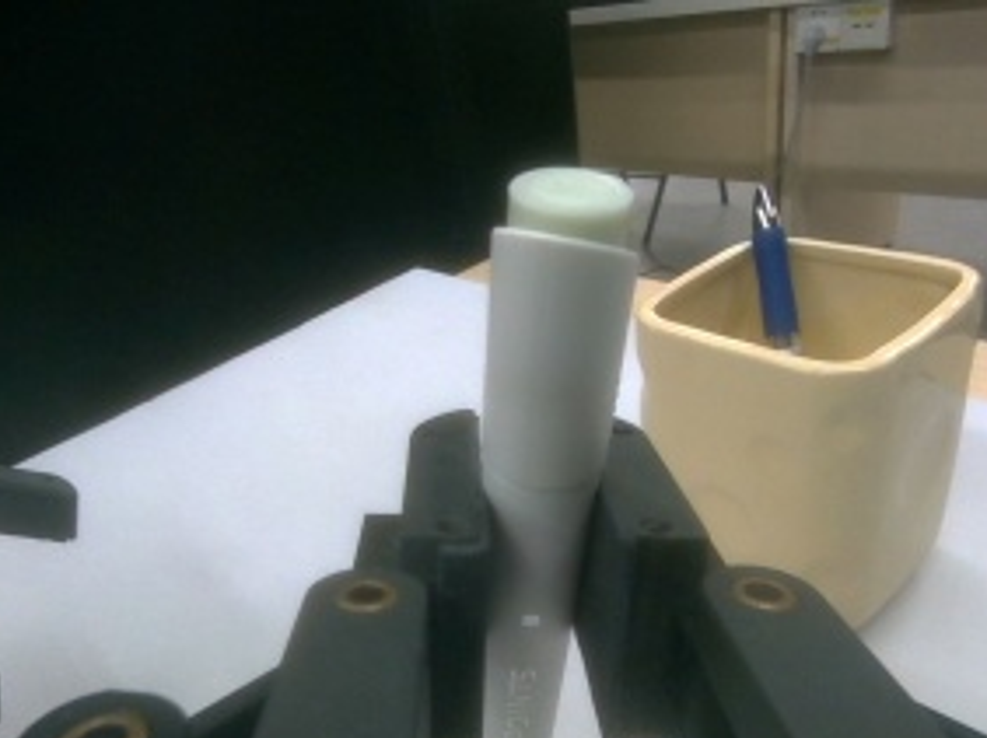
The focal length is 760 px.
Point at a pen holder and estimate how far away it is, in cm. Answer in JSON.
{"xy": [803, 442], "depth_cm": 21.4}
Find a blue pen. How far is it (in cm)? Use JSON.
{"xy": [768, 236], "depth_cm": 26.9}
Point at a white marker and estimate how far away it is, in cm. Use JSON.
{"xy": [561, 257], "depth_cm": 7.0}
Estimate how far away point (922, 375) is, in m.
0.21
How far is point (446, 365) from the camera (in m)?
0.49
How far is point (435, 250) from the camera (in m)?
1.50
